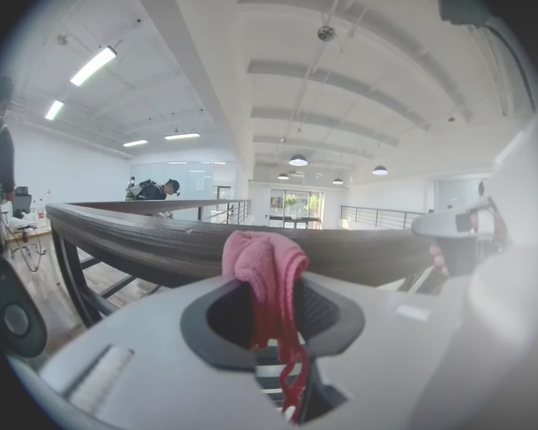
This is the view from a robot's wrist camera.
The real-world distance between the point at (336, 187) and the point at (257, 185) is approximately 439 cm.
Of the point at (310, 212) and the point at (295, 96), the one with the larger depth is the point at (310, 212).
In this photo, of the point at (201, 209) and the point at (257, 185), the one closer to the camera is the point at (201, 209).
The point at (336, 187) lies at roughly 665 cm from the camera.
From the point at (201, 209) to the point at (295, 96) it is 344 cm.
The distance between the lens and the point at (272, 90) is 240 cm.
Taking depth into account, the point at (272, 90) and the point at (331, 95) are 144 cm apart.
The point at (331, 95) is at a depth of 228 cm.
